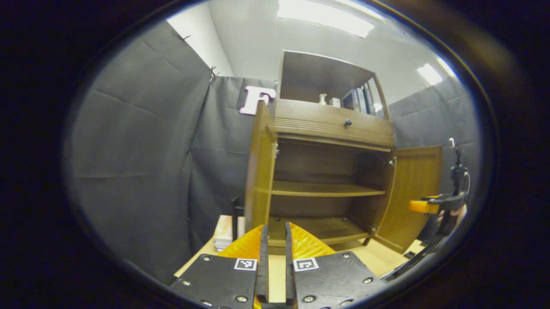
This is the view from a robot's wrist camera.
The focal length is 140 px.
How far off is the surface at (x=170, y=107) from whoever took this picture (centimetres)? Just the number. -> 63.1
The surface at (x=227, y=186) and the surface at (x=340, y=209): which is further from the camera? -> surface at (x=227, y=186)
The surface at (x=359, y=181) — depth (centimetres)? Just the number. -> 77.0
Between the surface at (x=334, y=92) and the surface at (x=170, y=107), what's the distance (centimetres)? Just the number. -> 115.8
